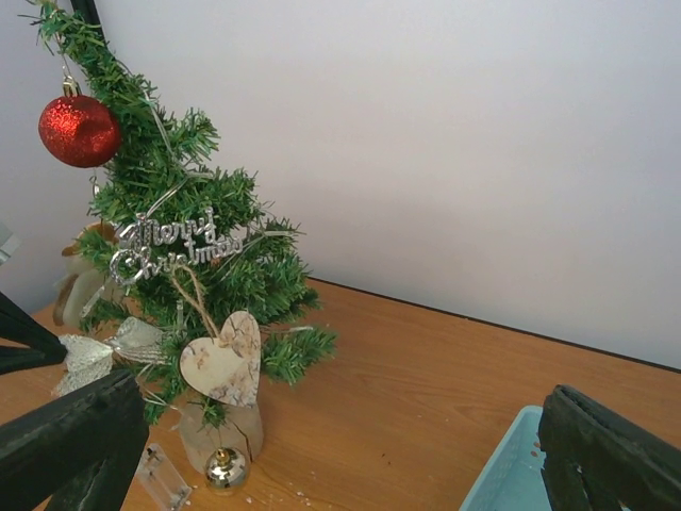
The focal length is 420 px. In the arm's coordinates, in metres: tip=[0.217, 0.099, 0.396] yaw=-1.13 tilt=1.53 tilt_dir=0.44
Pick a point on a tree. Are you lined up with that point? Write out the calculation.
Tree: at (261, 281)
Going straight down, the gripper lands: below the image
Offset right in the image ~ -0.073 m
Offset up in the image ~ 0.222 m
Image right, in the arm's axes = (cos(yaw), sin(yaw)) = (cos(-1.13), sin(-1.13)) = (0.427, -0.904)
Image up, in the arm's axes = (-sin(yaw), cos(yaw)) = (0.904, 0.427)
Move = offset right * image right + offset up * image up = -0.073 * (0.427, -0.904) + 0.222 * (0.904, 0.427) = (0.170, 0.161) m
Goal = tip + move = (0.217, 0.099) + (0.170, 0.161) = (0.387, 0.260) m
Distance to move = sqrt(0.170**2 + 0.161**2) = 0.234 m
Lined up (within 0.02 m)? 0.234 >= 0.02, so no
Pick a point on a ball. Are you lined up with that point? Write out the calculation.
Ball: at (79, 130)
Going straight down, the gripper lands: below the image
Offset right in the image ~ -0.177 m
Offset up in the image ~ 0.210 m
Image right, in the arm's axes = (cos(yaw), sin(yaw)) = (cos(-1.13), sin(-1.13)) = (0.427, -0.904)
Image up, in the arm's axes = (-sin(yaw), cos(yaw)) = (0.904, 0.427)
Move = offset right * image right + offset up * image up = -0.177 * (0.427, -0.904) + 0.210 * (0.904, 0.427) = (0.114, 0.250) m
Goal = tip + move = (0.217, 0.099) + (0.114, 0.250) = (0.331, 0.349) m
Distance to move = sqrt(0.114**2 + 0.250**2) = 0.275 m
Lined up (within 0.02 m)? 0.275 >= 0.02, so no
